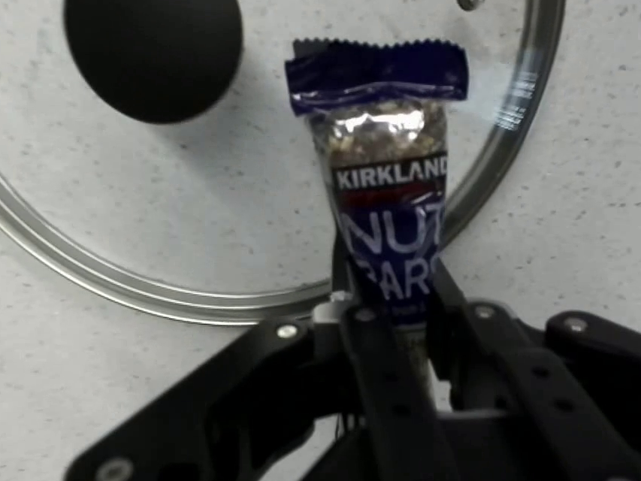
Give the depth of pixel 459,154 relative to the camera. Answer in a sentence.
It's roughly 24.9 cm from the lens.
For this image, is the wrapped nut bar at 391,174 less than 20 cm away from the camera? Answer yes or no.
Yes
Figure out whether pixel 615,236 or pixel 209,463 is nearer the camera. Tell me briefly.
Looks like pixel 209,463.
How far does the camera sit from pixel 12,397? Answer in a sentence.
I'd say 32.5 cm.
camera distance: pixel 466,426 less than pixel 551,313? Answer yes or no.
Yes
Tell me the distance from the viewpoint to pixel 130,261. Tell me briefly.
Looks like 28.3 cm.
What's the straight distance from pixel 459,154 over to the wrapped nut bar at 391,174? Answer in a sentence.
I'd say 12.6 cm.
